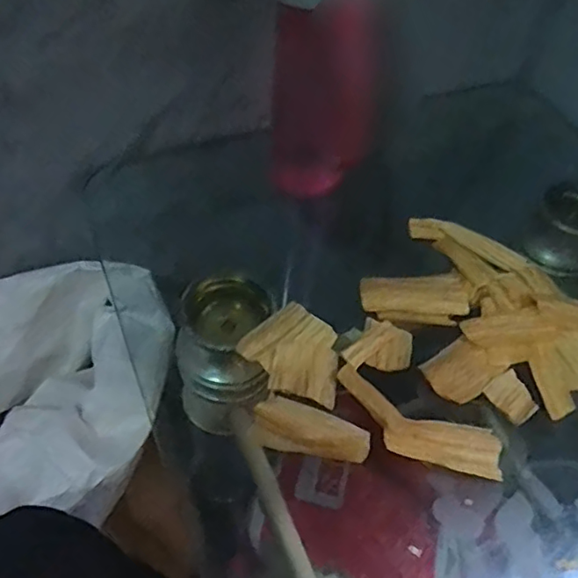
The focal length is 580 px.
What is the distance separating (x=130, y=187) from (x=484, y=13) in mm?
382

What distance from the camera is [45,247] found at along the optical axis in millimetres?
547

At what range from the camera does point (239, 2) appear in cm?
46.7

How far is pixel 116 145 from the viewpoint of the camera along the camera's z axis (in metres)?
0.51

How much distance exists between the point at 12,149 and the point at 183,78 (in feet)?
0.50

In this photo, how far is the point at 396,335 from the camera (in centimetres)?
41.0

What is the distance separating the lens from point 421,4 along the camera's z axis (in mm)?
526

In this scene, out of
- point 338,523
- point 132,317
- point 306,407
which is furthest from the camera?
point 338,523

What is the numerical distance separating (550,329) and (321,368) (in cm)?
17.0

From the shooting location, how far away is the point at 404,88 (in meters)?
0.58

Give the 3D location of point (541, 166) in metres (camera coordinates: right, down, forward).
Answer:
(0.270, -0.131, 0.623)

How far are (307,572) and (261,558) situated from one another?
0.16 m

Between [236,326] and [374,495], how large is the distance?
252 mm

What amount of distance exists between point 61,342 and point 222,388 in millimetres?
219

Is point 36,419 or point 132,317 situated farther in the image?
point 132,317

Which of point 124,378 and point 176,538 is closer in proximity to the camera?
point 124,378

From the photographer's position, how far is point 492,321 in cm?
42.4

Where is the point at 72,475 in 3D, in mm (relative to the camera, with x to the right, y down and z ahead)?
(-165, 142, 443)

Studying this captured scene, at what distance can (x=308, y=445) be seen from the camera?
355 millimetres

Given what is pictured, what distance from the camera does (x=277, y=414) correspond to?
36.2cm

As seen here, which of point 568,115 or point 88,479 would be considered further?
point 568,115

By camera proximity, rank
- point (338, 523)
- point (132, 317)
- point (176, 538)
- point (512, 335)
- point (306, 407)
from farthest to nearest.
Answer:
point (176, 538)
point (338, 523)
point (132, 317)
point (512, 335)
point (306, 407)

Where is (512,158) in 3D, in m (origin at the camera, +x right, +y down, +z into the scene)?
(0.247, -0.144, 0.644)
